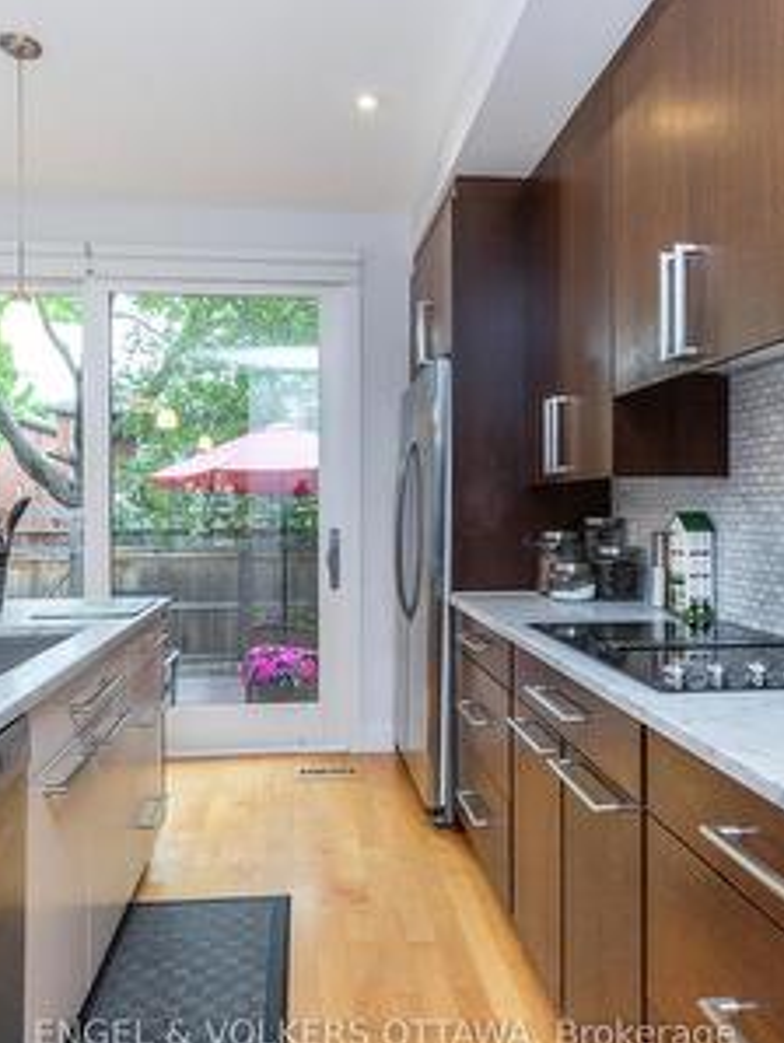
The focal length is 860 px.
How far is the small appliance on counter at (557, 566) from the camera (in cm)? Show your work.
Edge pixels: (552, 529), (552, 596)
True span ≈ 24.4 cm
Apparent span = 596 - 529 = 67 px
Depth = focal length * true span / apparent span = 860 * 24.4 / 67 = 313.2 cm
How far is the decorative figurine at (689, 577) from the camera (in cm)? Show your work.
Edge pixels: (689, 510), (689, 627)
True span ≈ 33.7 cm
Apparent span = 627 - 510 = 117 px
Depth = focal length * true span / apparent span = 860 * 33.7 / 117 = 247.7 cm
